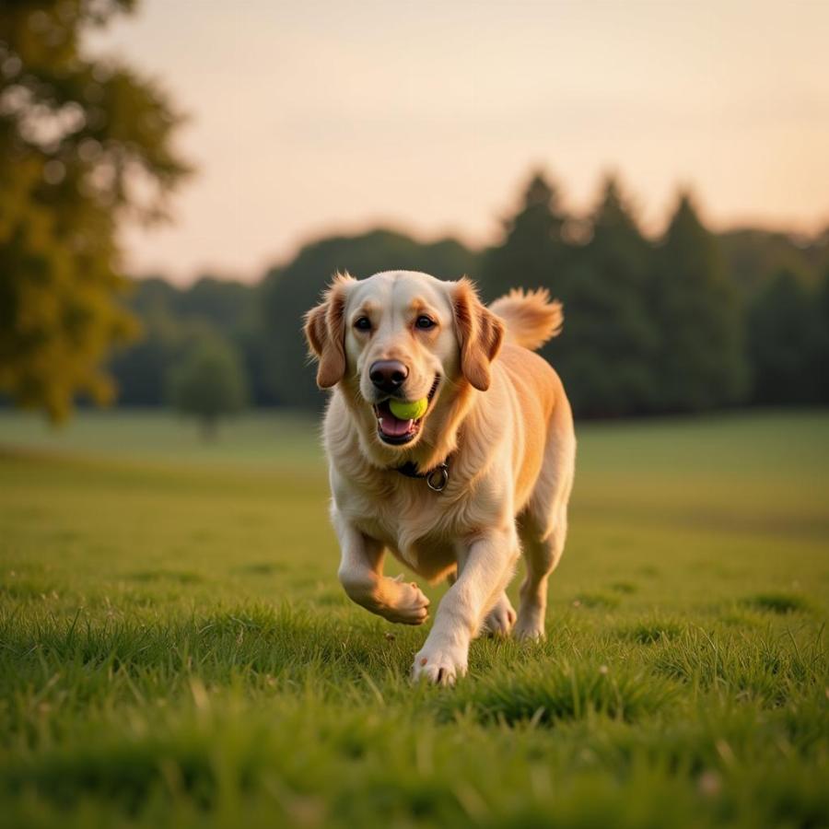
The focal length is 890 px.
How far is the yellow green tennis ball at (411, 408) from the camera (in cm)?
422.7
